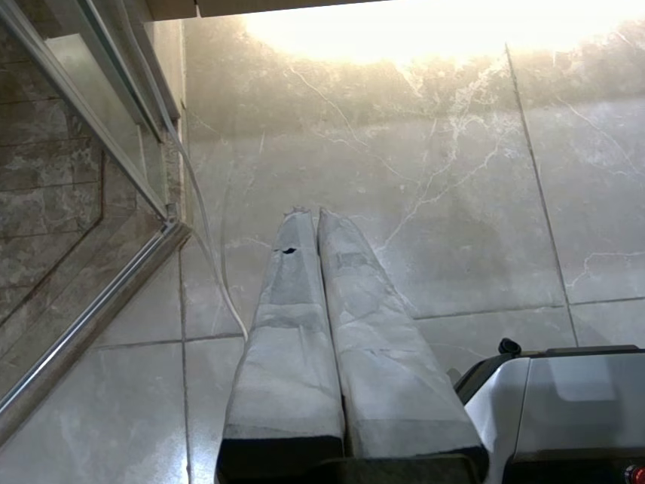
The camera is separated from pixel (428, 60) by 88 centimetres.
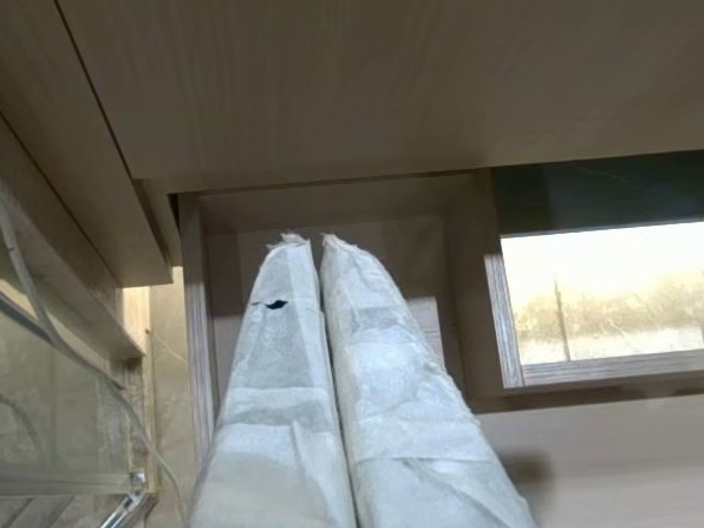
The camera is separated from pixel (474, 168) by 66 centimetres.
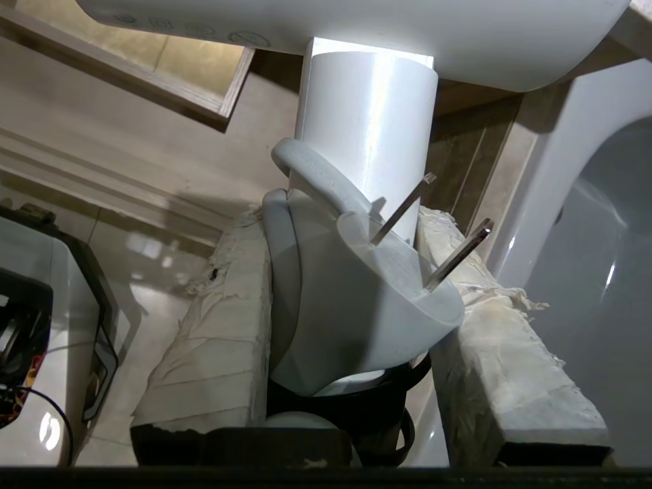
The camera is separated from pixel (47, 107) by 74 centimetres.
